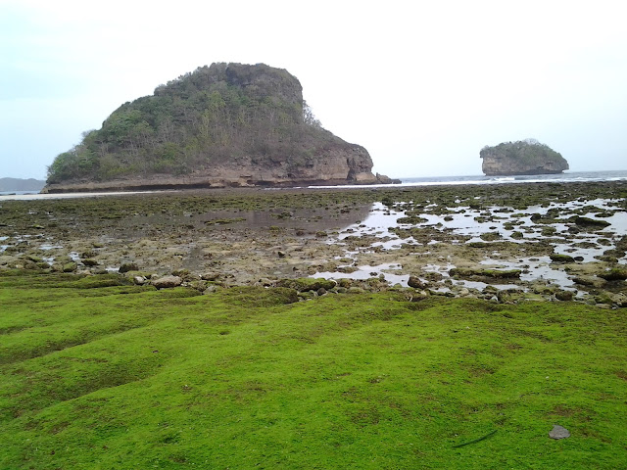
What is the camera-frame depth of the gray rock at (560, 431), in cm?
326.0
